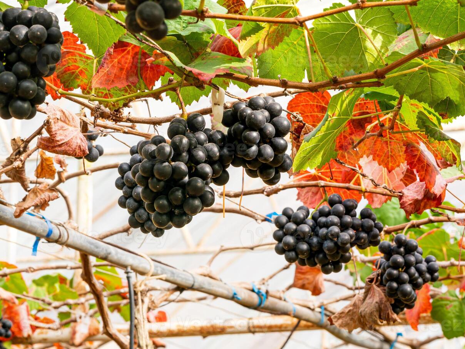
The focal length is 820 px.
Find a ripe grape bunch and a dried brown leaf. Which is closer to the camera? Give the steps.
Ripe grape bunch: pixel (172, 176), depth ≈ 86.9 cm
Dried brown leaf: pixel (62, 133), depth ≈ 96.7 cm
Compare the depths: 86.9 < 96.7
Closer: ripe grape bunch
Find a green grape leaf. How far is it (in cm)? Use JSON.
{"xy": [444, 87], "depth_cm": 100.8}
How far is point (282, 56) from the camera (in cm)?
107.0
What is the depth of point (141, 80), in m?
1.074
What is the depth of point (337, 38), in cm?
103.5
